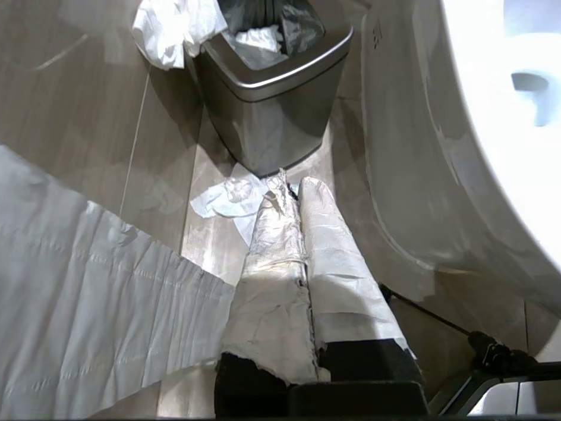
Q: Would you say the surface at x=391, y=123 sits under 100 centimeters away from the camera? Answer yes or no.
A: Yes
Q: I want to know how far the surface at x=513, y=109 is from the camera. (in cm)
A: 30.0 centimeters
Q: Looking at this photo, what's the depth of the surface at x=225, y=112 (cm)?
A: 57.2 centimeters
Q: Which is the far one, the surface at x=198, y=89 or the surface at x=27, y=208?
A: The surface at x=198, y=89
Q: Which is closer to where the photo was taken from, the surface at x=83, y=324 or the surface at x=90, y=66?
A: The surface at x=83, y=324
